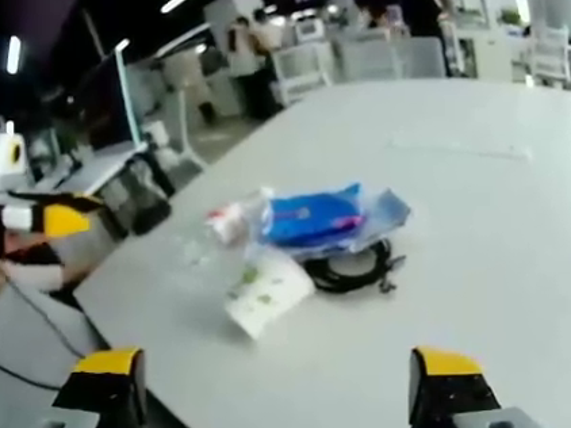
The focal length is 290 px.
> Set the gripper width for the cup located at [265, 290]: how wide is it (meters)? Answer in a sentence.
Width-wise, the cup located at [265, 290] comes in at 0.061 meters.
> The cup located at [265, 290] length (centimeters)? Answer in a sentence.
Tip to tip, the cup located at [265, 290] measures about 8.5 centimeters.
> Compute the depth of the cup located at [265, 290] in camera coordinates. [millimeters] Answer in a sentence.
The cup located at [265, 290] is at a depth of 273 millimeters.
